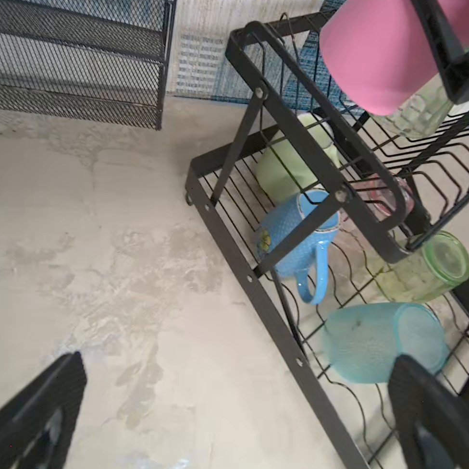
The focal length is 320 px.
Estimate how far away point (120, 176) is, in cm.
45.0
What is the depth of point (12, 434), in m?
0.07
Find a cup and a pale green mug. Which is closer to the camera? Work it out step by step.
Cup: pixel (374, 332), depth ≈ 32.4 cm
Pale green mug: pixel (277, 184), depth ≈ 45.6 cm
Depths: 32.4 < 45.6
Answer: cup
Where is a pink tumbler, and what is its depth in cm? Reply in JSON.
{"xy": [377, 56], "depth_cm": 18.9}
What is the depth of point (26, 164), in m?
0.42
